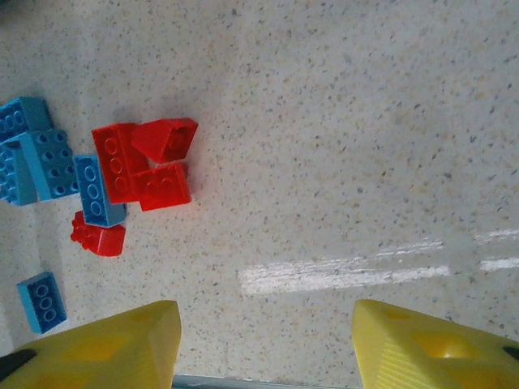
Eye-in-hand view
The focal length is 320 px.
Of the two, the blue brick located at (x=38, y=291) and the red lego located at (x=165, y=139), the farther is the blue brick.
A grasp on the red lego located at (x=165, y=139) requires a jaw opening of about 44 millimeters.
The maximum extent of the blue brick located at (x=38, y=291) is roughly 66 millimeters.
